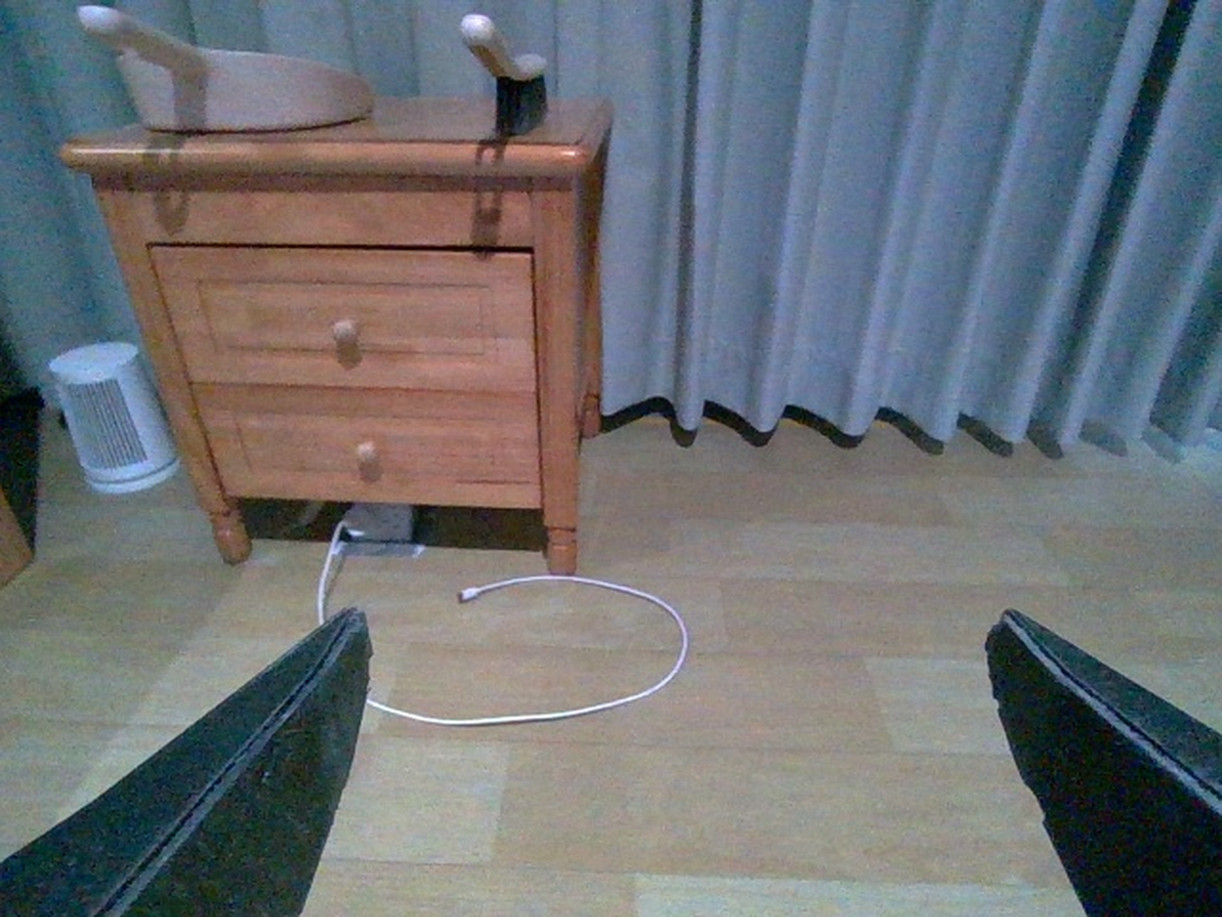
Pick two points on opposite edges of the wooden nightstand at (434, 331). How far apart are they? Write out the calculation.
True size ≈ 54.2 cm
Opposite edges: (140, 321), (598, 337)
Size in the image = √((598 − 140)² + (337 − 321)²) = 458 px
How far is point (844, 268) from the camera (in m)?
1.011
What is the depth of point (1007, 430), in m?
1.123
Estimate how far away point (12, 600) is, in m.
0.913
